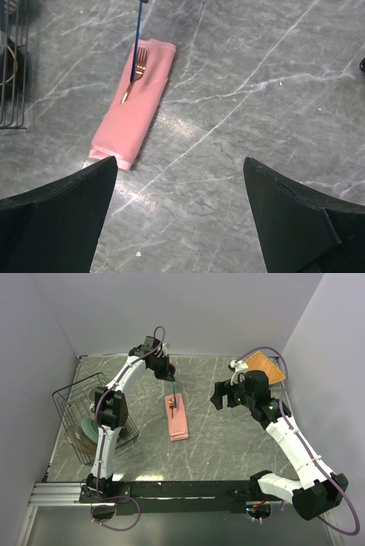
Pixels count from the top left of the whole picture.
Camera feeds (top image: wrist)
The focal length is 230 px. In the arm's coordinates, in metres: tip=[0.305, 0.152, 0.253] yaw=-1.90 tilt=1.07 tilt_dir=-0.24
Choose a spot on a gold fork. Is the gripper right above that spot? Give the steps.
Gold fork: at (139, 65)
Spot straight below the gripper: (207, 171)
Error right in the image: about -0.124 m
Error up in the image: about 0.196 m
Image right, in the arm's axes = (cos(yaw), sin(yaw)) = (cos(-1.90), sin(-1.90)) = (-0.323, -0.946)
Image up, in the arm's axes = (-sin(yaw), cos(yaw)) = (0.946, -0.323)
Move = error right * image right + error up * image up = -0.124 * (-0.323, -0.946) + 0.196 * (0.946, -0.323) = (0.225, 0.054) m
Target = tip + move = (0.305, 0.152) + (0.225, 0.054) = (0.530, 0.206) m
Length of the move = sqrt(0.225^2 + 0.054^2) = 0.231 m
Lined up (within 0.02 m)? 0.231 >= 0.02, so no
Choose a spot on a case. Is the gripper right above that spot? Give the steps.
Case: at (134, 109)
Spot straight below the gripper: (207, 171)
Error right in the image: about -0.130 m
Error up in the image: about 0.112 m
Image right, in the arm's axes = (cos(yaw), sin(yaw)) = (cos(-1.90), sin(-1.90)) = (-0.323, -0.946)
Image up, in the arm's axes = (-sin(yaw), cos(yaw)) = (0.946, -0.323)
Move = error right * image right + error up * image up = -0.130 * (-0.323, -0.946) + 0.112 * (0.946, -0.323) = (0.148, 0.087) m
Target = tip + move = (0.305, 0.152) + (0.148, 0.087) = (0.453, 0.239) m
Length of the move = sqrt(0.148^2 + 0.087^2) = 0.172 m
Lined up (within 0.02 m)? 0.172 >= 0.02, so no
